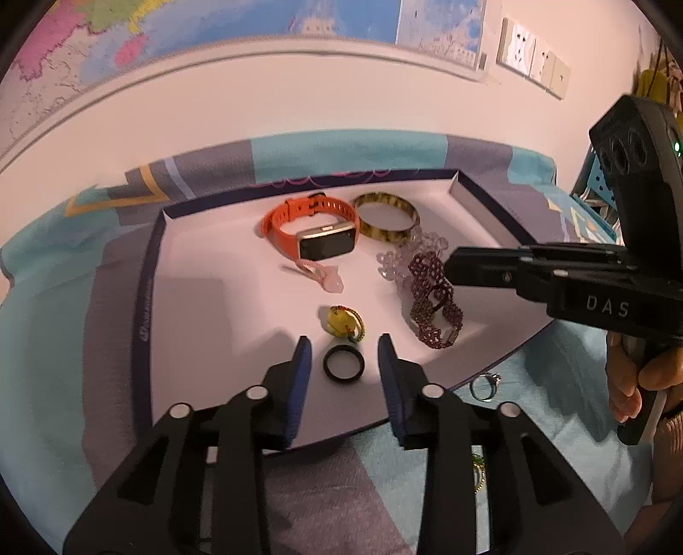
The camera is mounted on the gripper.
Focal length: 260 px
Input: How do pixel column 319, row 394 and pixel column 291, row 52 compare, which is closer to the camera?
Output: pixel column 319, row 394
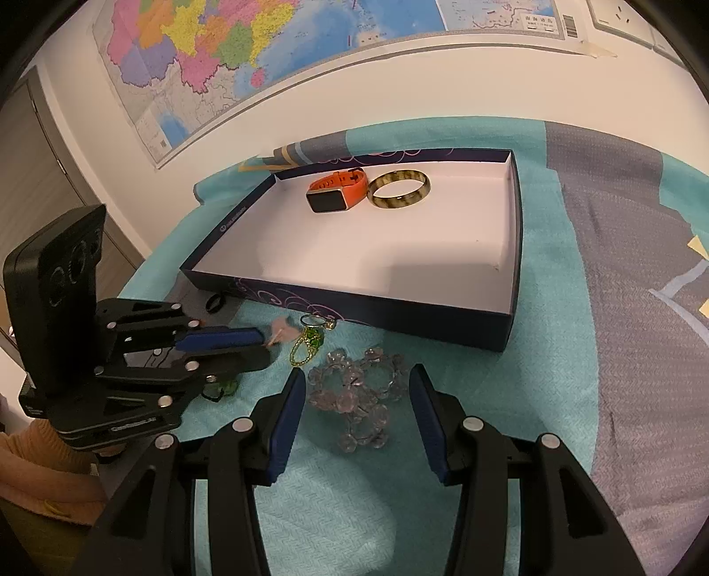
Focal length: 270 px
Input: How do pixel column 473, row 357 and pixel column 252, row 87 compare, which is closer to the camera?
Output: pixel column 473, row 357
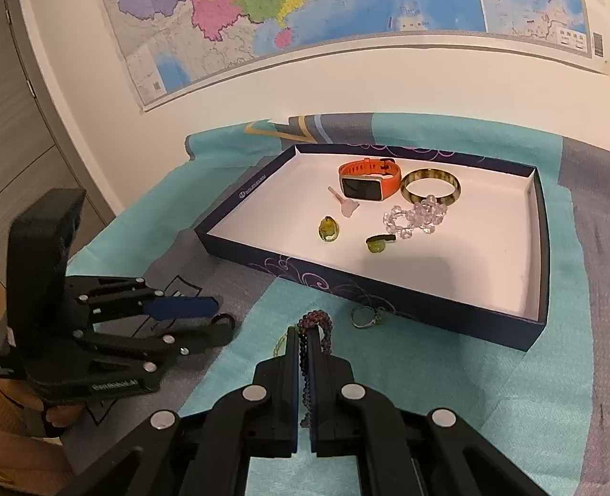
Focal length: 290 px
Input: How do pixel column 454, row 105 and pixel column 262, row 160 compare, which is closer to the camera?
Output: pixel column 454, row 105
